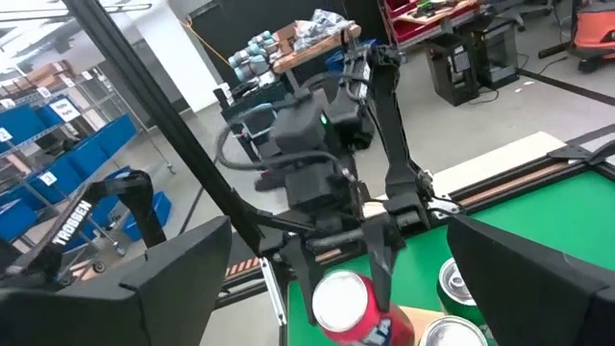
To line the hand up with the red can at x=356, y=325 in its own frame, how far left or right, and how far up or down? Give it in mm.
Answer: 29 right, 154 down
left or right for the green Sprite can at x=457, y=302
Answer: right
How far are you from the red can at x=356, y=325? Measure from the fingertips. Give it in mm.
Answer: 187
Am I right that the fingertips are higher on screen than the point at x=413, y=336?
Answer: yes
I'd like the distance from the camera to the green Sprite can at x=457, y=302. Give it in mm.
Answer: 284
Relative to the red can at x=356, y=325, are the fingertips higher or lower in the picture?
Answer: higher
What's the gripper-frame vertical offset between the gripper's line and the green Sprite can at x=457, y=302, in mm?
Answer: 155 down
